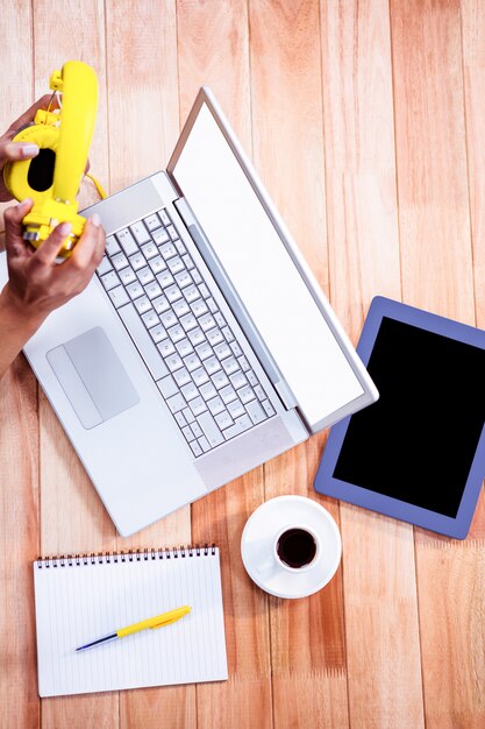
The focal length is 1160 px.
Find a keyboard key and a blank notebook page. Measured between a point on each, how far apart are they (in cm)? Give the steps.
Keyboard key: at (143, 341), depth ≈ 131.9 cm
Blank notebook page: at (120, 606), depth ≈ 133.8 cm
Difference across the image ≈ 30.7 cm
Depth difference = 133.8 − 131.9 = 1.9 cm
Straight-line distance = √(difference across the image² + depth difference²) = √(30.7² + 1.9²) = 30.8 cm
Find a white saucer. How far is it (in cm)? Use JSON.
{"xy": [265, 544], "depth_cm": 132.9}
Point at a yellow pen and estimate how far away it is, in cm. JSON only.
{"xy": [141, 627], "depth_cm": 132.6}
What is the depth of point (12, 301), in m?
1.22
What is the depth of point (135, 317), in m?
1.32
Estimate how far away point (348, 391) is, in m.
1.19
